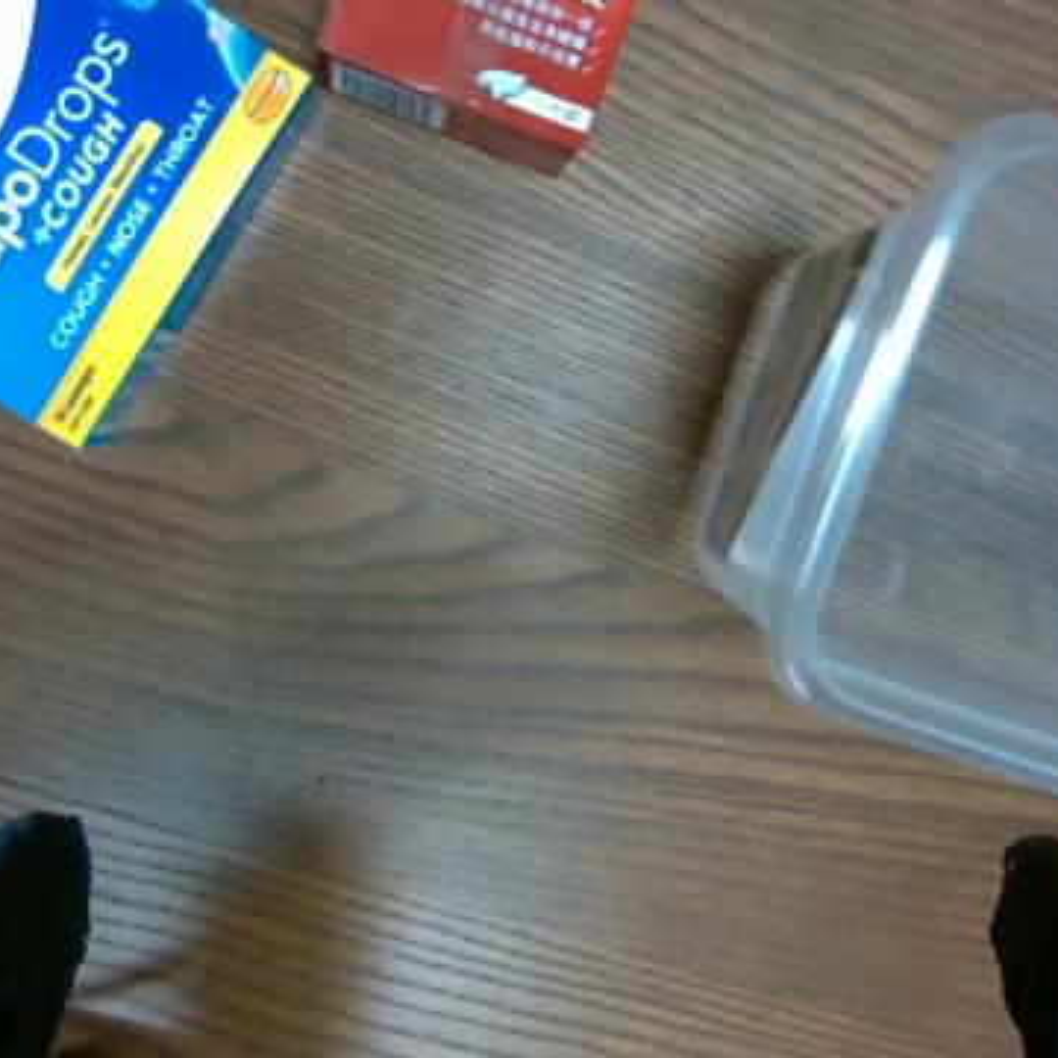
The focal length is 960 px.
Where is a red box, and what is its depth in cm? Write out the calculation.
Position in the image: (486, 69)
Opposite edges: (333, 88), (606, 88)
Apparent size = 606 - 333 = 273 px
Real size ≈ 7.3 cm
Distance = focal length · real size / apparent size = 960 · 7.3 / 273 = 25.7 cm
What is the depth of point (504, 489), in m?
0.286
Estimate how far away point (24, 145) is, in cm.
23.0
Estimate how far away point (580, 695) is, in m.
0.300
